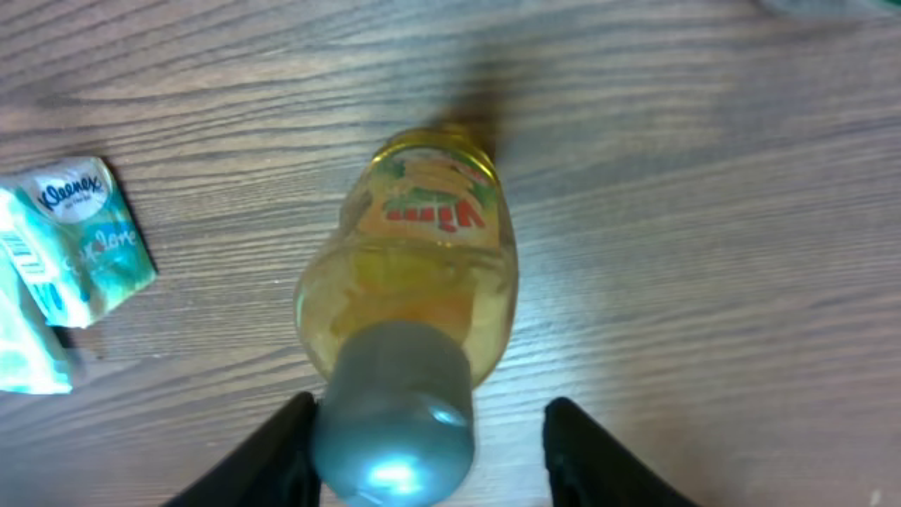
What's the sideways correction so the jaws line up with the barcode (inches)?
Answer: It's 7.7 inches left.
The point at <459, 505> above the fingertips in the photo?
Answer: No.
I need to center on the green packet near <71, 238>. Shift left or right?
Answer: The green packet near <71, 238>? left.
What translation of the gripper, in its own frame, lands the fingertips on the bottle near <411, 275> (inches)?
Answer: Looks like 0.3 inches left, 0.9 inches up and 0.9 inches forward.
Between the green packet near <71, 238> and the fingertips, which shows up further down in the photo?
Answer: The fingertips are further down in the photo.
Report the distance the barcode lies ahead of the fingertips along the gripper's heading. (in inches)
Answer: The barcode: 4.5 inches.
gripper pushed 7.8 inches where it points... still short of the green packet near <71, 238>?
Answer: no
